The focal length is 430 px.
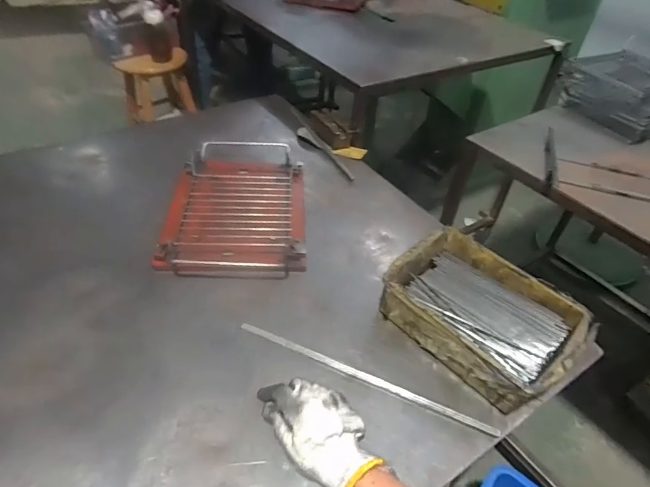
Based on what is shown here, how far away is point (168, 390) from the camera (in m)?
0.540

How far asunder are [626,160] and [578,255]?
1204 millimetres

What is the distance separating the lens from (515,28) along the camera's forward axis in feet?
4.223

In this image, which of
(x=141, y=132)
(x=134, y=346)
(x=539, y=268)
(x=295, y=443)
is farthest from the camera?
(x=539, y=268)

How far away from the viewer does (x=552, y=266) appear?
5.443 feet

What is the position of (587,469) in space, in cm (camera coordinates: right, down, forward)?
(72.1, 62.0, 118.7)

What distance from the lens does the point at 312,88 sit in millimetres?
2534

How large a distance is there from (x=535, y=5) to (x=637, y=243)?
4.506ft

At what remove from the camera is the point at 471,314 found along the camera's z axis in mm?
613

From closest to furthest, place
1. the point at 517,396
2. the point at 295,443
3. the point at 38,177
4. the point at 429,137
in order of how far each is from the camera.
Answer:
the point at 295,443 → the point at 517,396 → the point at 38,177 → the point at 429,137

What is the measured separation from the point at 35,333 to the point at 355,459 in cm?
44.4

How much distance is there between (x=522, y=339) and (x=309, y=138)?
63.9 cm

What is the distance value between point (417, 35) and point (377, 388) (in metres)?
1.009

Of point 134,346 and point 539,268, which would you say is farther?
point 539,268

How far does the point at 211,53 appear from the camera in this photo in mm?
1959

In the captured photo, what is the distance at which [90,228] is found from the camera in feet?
2.503

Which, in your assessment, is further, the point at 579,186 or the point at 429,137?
the point at 429,137

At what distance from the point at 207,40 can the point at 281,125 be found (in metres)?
1.112

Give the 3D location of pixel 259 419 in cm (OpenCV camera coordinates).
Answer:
(-8.0, 21.4, 52.5)

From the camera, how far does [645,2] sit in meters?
1.439

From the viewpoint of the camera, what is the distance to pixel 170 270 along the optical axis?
67.6cm

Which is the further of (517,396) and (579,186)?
(579,186)

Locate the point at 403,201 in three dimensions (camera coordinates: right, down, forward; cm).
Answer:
(16.2, -8.6, 89.4)
